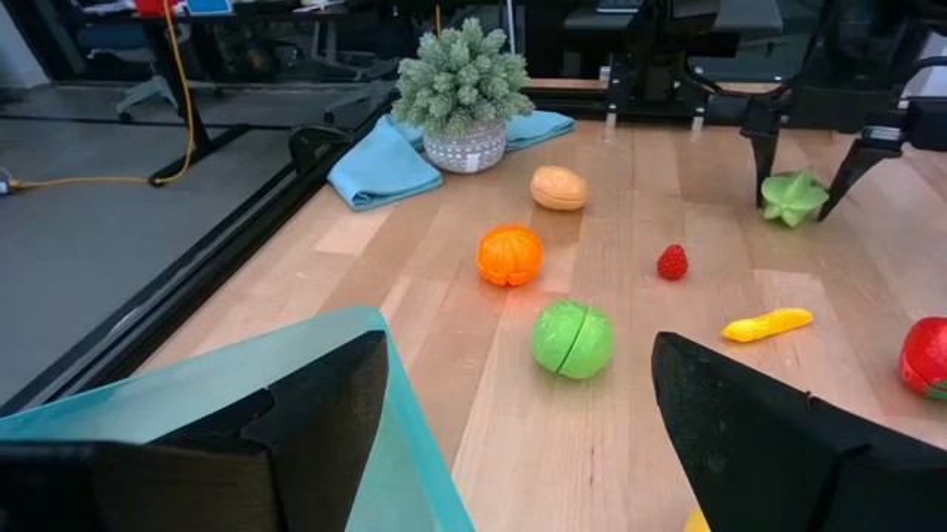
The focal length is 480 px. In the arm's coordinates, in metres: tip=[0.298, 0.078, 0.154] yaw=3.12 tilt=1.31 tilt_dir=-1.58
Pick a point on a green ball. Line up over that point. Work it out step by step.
Green ball: at (573, 333)
Spot straight below the gripper: below the image
Offset right in the image ≈ 0.040 m
Offset up in the image ≈ 0.133 m
Image right, in the arm's axes = (cos(yaw), sin(yaw)) = (cos(3.12), sin(3.12)) = (-1.000, 0.022)
Image up, in the arm's axes = (-sin(yaw), cos(yaw)) = (-0.022, -1.000)
Move = offset right × image right + offset up × image up = 0.040 × (-1.000, 0.022) + 0.133 × (-0.022, -1.000) = (-0.043, -0.132) m
Goal = tip + move = (0.298, 0.078) + (-0.043, -0.132) = (0.255, -0.054) m
Length of the move = √((-0.043)² + (-0.132)²) = 0.139 m
Already lined up (within 0.02 m)? 0.139 ≥ 0.02, so no
